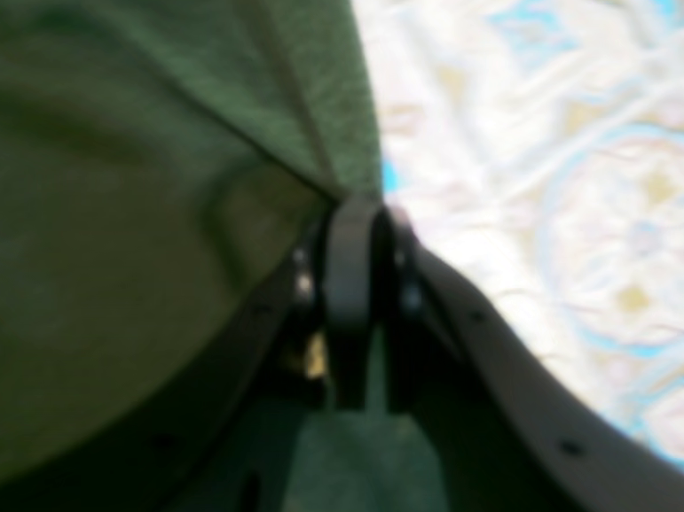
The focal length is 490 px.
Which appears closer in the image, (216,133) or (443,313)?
(443,313)

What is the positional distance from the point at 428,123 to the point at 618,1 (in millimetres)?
88

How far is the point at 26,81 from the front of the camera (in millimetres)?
150

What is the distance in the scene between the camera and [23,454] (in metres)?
0.155

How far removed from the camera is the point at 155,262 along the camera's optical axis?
0.155m

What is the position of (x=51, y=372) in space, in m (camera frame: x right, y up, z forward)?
(-0.090, -0.036, 0.155)

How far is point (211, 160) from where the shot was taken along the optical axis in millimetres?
156

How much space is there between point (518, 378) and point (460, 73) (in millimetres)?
142

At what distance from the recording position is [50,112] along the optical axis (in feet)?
0.496

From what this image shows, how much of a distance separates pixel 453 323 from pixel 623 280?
139mm

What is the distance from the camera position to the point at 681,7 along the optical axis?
7.18 inches

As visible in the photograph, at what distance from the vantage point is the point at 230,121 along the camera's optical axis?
15.5 cm

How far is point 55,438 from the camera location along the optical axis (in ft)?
0.509

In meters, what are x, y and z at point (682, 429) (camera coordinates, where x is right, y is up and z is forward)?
(0.136, -0.069, 0.185)

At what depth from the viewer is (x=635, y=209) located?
7.19 inches

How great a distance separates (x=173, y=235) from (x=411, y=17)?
11.4 cm

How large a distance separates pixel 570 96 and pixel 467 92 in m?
0.040

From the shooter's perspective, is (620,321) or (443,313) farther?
(620,321)

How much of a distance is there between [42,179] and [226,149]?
0.056m

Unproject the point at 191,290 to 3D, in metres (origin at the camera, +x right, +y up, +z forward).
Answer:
(-0.047, -0.011, 0.156)

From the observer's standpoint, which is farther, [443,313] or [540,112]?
[540,112]

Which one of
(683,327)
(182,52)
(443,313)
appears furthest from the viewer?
(683,327)

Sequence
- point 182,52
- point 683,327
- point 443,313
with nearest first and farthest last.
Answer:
point 443,313, point 182,52, point 683,327
